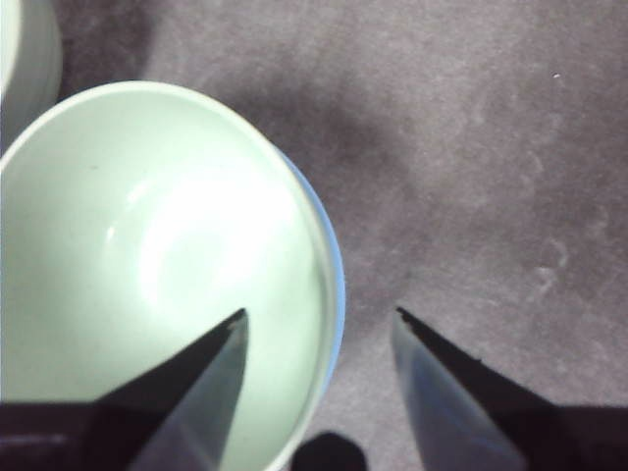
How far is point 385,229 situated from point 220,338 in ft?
0.357

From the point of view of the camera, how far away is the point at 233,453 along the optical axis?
135mm

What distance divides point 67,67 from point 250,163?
0.123m

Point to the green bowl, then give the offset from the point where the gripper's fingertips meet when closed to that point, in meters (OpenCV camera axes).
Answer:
(156, 265), offset (-0.073, -0.012, 0.062)

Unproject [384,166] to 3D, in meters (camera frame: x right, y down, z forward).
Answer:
(0.028, -0.031, 0.200)

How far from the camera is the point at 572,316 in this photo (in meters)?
0.186

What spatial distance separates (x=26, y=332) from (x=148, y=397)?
0.111 meters

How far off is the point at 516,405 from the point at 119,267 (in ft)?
0.543

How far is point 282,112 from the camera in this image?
0.208 m

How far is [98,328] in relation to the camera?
0.181 meters

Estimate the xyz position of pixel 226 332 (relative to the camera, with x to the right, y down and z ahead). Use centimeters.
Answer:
(-2.4, 2.5, 11.1)

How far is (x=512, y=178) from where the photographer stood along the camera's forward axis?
191 millimetres

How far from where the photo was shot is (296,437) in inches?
4.69

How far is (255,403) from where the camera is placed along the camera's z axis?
153mm

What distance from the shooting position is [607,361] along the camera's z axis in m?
0.183
